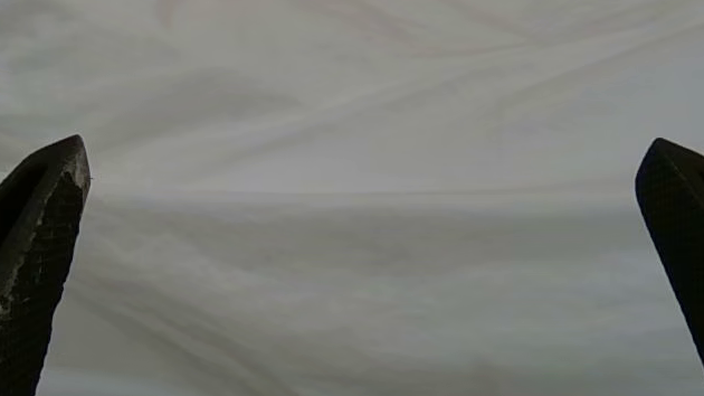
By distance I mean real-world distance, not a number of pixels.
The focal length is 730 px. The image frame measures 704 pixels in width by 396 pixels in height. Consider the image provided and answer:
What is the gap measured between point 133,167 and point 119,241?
0.123ft

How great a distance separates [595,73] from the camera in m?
0.36

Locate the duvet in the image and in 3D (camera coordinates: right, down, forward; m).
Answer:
(367, 3), at (0.008, -0.110, 0.416)

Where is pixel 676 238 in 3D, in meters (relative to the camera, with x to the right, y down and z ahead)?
(0.049, 0.006, 0.114)

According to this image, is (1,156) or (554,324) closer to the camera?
(554,324)

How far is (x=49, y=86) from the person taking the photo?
0.36 m

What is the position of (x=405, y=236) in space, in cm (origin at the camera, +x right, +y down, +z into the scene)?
(2.3, 1.7, 32.5)

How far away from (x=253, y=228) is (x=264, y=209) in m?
0.01

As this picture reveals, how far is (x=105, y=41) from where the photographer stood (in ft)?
1.19

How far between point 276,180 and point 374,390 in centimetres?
10.8

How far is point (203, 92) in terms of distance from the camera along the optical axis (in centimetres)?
36.6

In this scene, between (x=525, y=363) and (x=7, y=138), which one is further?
(x=7, y=138)

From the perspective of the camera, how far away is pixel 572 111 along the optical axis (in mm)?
346

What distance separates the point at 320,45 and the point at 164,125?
0.09 meters

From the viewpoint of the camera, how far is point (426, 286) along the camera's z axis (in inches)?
12.78

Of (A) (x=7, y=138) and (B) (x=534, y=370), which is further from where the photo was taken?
(A) (x=7, y=138)

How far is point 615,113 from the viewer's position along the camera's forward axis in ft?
1.12

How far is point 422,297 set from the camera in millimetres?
325
